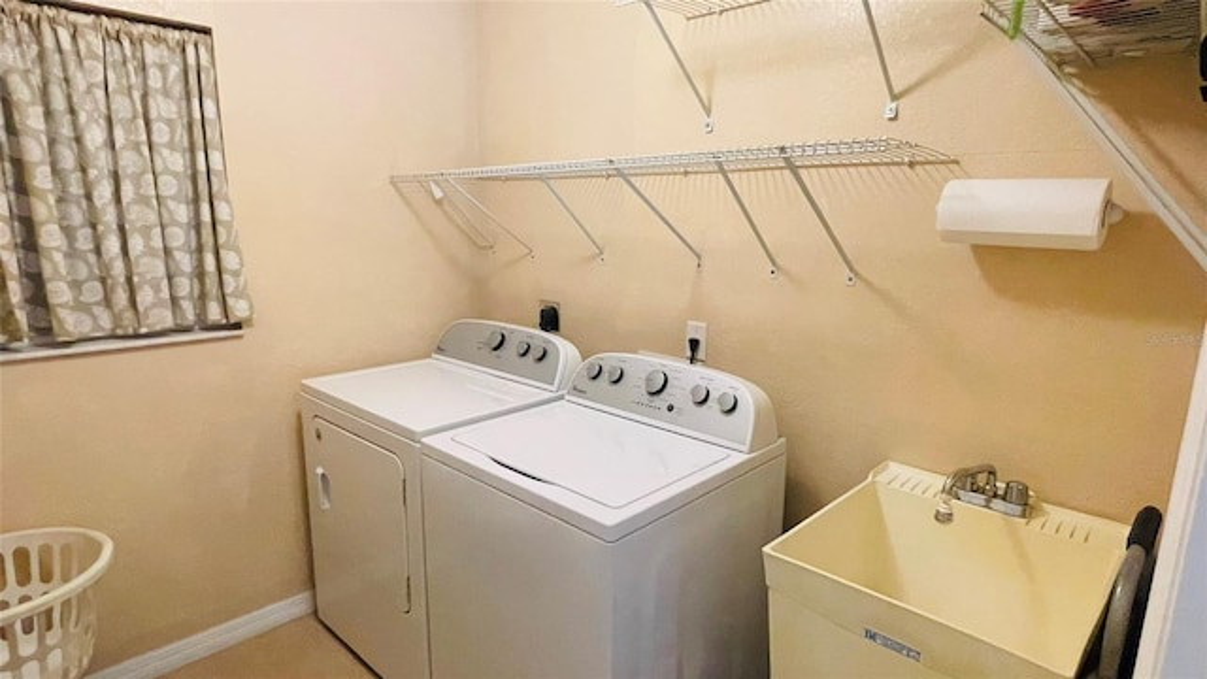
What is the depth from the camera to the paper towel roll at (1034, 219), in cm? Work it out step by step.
Opposite edges: (935, 214), (1107, 214)
Actual span across the line of sight ≈ 32.8 cm
Span in pixels = 1107 − 935 = 172 px
Focal length ≈ 640 px
Distance from the camera = focal length × actual span / span in pixels = 640 × 32.8 / 172 = 122.0 cm
